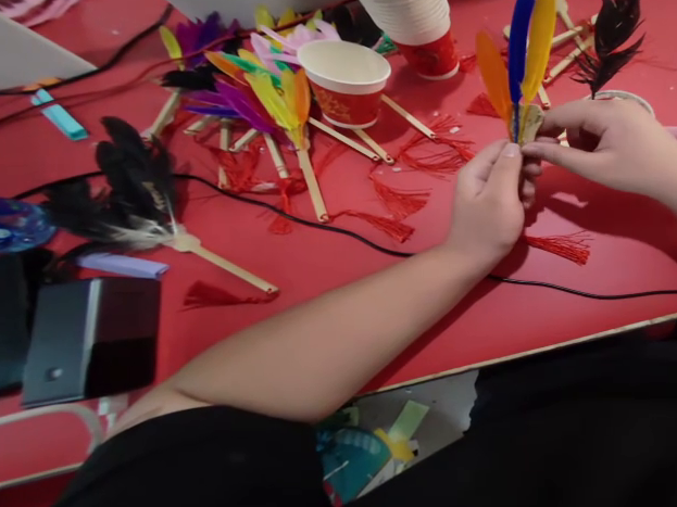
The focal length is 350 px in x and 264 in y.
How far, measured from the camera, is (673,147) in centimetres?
17.4

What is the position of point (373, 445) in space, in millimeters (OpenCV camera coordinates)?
(88, 646, 1029)

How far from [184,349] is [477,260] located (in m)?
0.326

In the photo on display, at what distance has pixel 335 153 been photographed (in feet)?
1.460

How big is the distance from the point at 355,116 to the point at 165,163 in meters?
0.212

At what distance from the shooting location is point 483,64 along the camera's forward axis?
0.219m

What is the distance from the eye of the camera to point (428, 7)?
30.5cm

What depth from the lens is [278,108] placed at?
453 mm

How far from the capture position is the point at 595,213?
28.2 cm

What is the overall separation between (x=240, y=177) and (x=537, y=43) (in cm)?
36.8

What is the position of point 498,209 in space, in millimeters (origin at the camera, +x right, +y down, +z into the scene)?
(102, -41, 240)

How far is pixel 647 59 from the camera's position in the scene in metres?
0.278

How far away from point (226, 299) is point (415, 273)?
0.777 ft

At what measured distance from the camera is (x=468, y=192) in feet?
0.858

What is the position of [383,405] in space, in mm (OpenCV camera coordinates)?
(115, 547, 1077)

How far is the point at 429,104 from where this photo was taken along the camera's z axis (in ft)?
1.326

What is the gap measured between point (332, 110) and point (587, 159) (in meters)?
0.274

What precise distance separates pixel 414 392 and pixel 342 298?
34.84 inches
